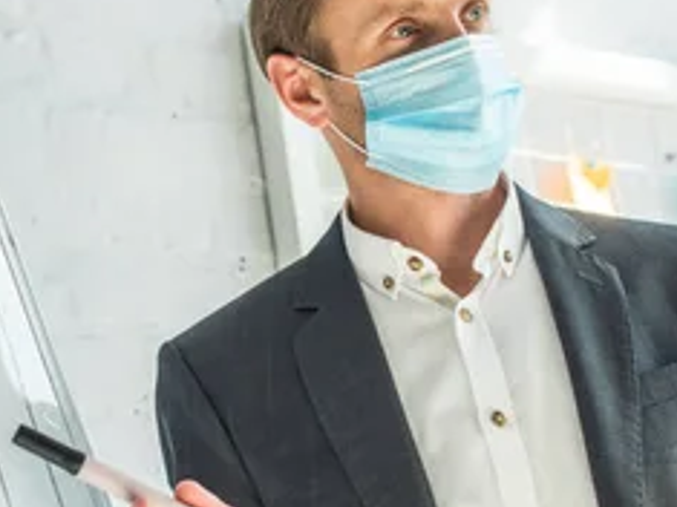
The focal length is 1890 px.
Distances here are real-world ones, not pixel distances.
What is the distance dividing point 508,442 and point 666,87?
0.94m

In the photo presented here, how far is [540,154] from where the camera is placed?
2.00m

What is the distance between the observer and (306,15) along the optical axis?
1393 mm

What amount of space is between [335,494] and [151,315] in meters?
0.39

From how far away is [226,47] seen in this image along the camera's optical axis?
68.9 inches

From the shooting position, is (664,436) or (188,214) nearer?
(664,436)

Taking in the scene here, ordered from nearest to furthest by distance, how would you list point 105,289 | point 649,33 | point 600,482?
point 600,482, point 105,289, point 649,33

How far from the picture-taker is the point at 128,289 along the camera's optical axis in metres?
1.62

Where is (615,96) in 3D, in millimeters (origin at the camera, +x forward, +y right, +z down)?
(2103, 303, -173)

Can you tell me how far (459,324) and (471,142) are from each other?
13cm

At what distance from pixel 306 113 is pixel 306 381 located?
217mm

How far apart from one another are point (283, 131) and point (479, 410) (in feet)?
1.59

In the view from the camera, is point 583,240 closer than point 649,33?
Yes

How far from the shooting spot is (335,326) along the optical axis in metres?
1.34

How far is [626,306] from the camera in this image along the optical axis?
1.32 meters

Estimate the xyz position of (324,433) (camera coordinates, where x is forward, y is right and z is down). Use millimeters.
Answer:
(1306, -10, 124)

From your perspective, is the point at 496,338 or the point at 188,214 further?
the point at 188,214

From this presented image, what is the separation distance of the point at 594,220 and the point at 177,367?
1.07 ft

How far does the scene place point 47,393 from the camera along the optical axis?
120cm

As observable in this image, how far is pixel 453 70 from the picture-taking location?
1.34m

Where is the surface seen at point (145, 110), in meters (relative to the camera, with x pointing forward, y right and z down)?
(1.67, -0.17, -0.13)

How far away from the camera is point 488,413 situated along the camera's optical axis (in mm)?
1298

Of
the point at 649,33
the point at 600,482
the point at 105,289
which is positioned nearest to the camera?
the point at 600,482
